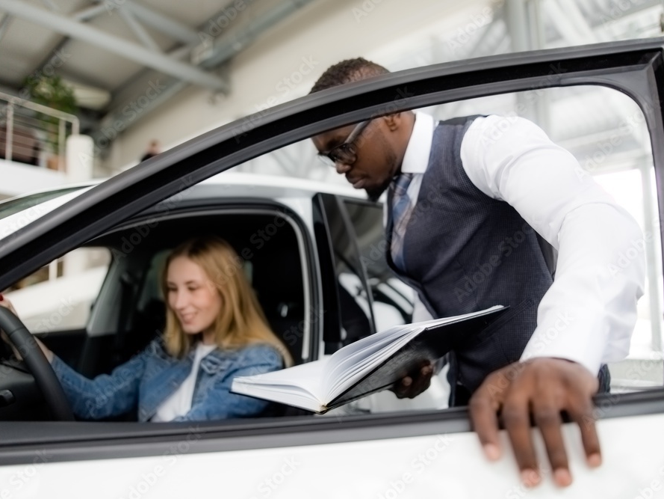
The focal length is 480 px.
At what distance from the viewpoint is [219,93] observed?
252 inches

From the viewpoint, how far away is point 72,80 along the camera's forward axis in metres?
7.40

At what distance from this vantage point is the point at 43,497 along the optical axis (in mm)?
502

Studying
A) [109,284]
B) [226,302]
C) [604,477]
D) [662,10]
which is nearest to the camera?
[604,477]

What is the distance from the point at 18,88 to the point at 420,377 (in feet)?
27.0

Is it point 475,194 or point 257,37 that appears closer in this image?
point 475,194

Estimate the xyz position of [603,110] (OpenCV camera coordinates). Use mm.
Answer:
(2161, -1109, 3876)

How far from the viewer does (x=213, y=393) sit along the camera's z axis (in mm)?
1170

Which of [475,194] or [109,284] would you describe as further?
[109,284]

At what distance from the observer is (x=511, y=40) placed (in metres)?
3.39

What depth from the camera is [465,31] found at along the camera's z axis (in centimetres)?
367

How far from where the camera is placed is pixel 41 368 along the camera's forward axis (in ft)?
2.79

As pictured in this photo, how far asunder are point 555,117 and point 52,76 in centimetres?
651

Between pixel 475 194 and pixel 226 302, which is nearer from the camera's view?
pixel 475 194

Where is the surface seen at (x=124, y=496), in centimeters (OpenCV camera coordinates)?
(-22, 26, 50)

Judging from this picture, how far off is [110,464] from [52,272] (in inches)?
228

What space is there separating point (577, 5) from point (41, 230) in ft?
12.6

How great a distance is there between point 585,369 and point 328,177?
456cm

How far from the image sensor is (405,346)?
60cm

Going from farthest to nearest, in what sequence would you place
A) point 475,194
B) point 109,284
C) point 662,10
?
point 662,10, point 109,284, point 475,194

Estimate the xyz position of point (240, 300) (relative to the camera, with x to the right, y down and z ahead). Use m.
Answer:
(-0.28, 0.15, 1.44)

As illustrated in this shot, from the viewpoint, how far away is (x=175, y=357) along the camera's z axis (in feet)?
4.70

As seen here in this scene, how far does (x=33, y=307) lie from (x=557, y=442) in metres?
3.21
